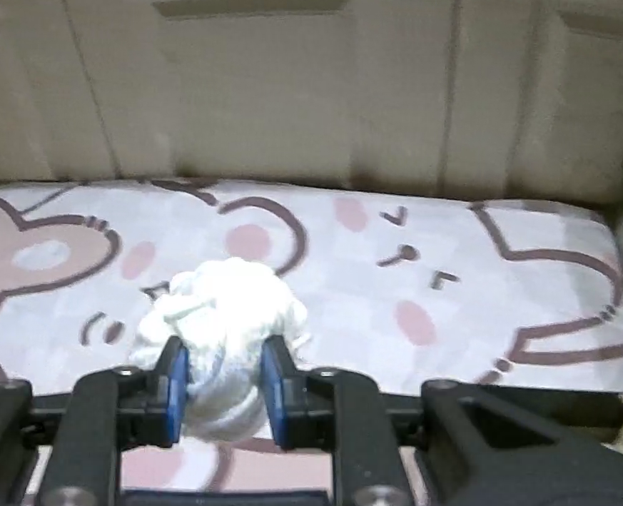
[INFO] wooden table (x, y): not in frame
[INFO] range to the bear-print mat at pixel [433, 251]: 46.0 cm
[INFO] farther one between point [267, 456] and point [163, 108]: point [163, 108]
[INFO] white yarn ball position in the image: [223, 347]
